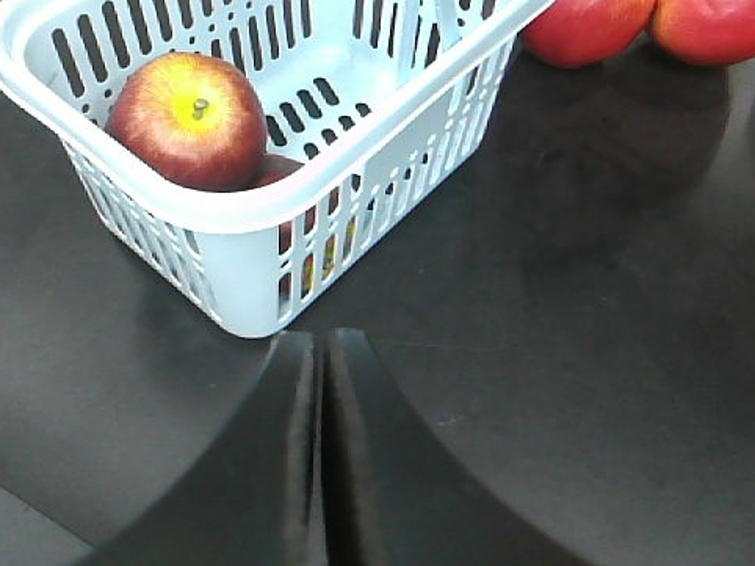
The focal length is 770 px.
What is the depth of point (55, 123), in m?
0.328
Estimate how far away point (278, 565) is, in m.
0.062
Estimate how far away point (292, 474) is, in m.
0.079
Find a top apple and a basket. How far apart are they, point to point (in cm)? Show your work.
Top apple: pixel (187, 119), depth ≈ 34.6 cm
Basket: pixel (287, 214), depth ≈ 30.0 cm
Offset across the image ≈ 6.3 cm
Depth offset = 34.6 − 30.0 = 4.6 cm
Straight-line distance = √(offset across the image² + depth offset²) = √(6.3² + 4.6²) = 7.8 cm
